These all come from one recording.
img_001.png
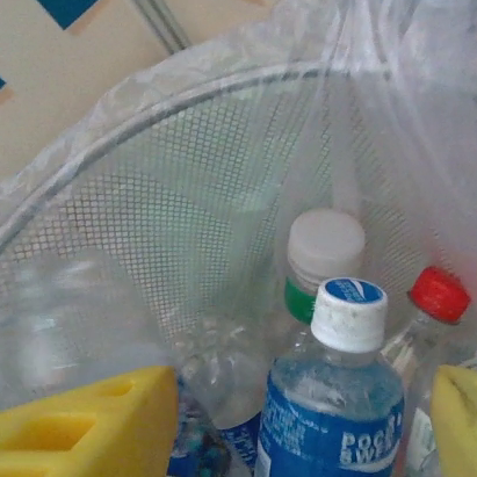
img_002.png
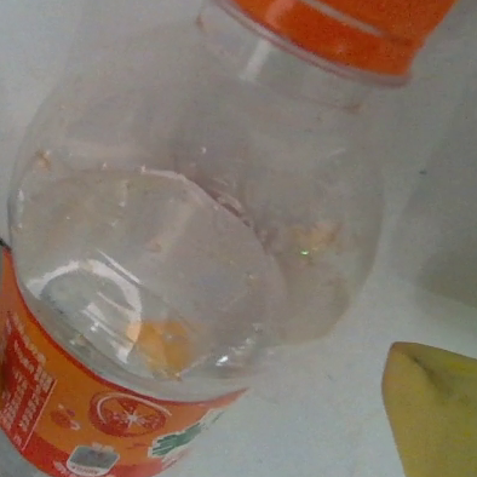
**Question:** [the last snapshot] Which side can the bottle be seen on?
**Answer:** left

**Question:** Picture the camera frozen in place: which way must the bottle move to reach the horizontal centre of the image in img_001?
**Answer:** left

